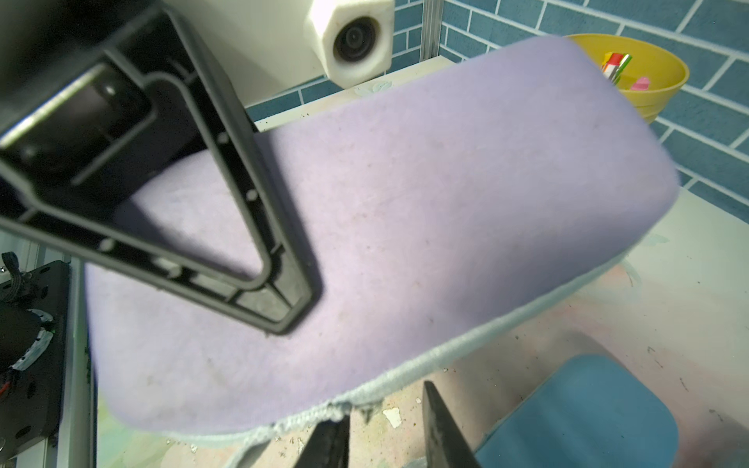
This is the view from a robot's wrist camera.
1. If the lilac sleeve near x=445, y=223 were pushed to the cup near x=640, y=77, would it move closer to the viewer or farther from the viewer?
farther
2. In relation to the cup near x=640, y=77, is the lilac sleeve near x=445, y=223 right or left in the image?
left
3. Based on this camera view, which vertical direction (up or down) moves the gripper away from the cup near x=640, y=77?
down
